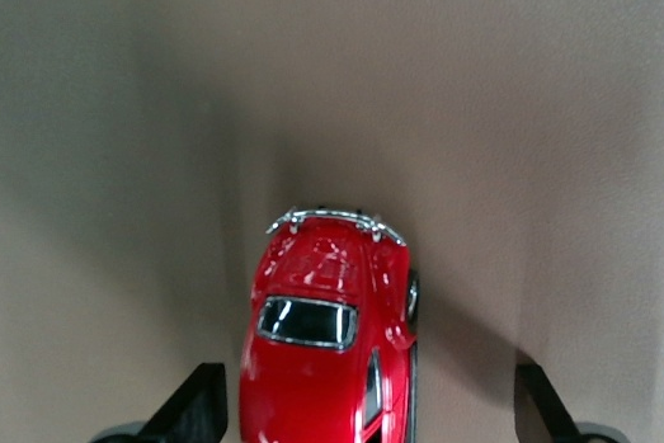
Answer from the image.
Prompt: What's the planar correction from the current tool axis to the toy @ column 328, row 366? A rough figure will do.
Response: 8mm to the left, 22mm up

